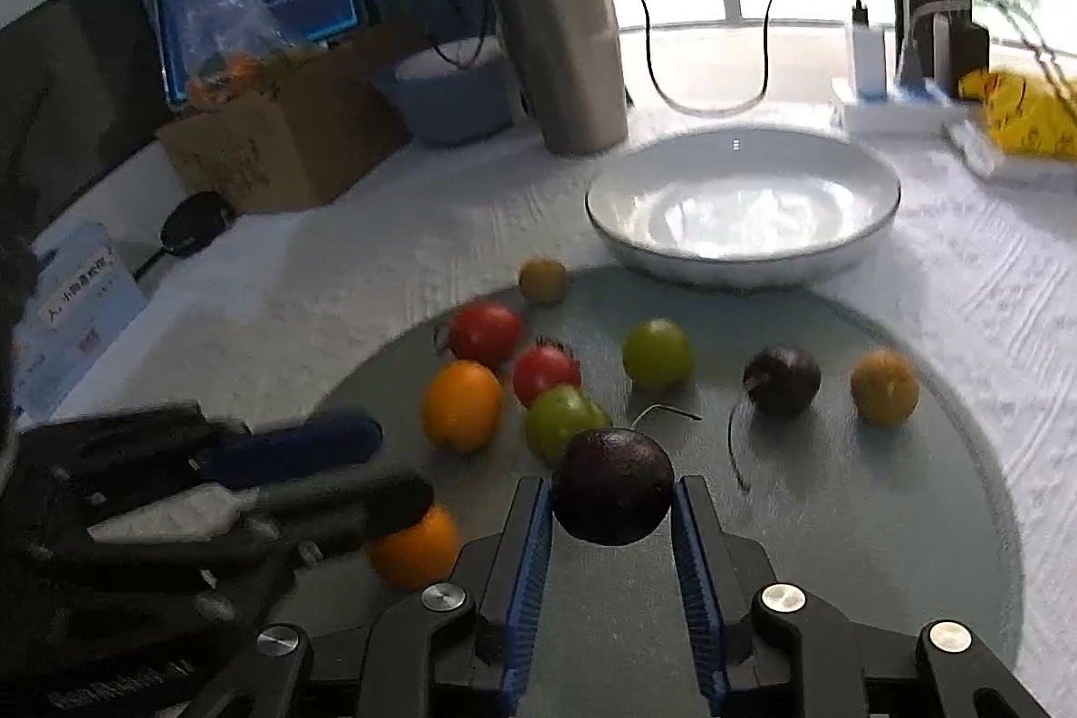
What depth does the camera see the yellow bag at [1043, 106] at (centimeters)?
Approx. 25.6 centimetres
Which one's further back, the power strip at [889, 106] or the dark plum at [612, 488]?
The power strip
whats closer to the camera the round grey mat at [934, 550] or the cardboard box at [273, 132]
The round grey mat
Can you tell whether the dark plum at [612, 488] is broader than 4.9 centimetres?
No
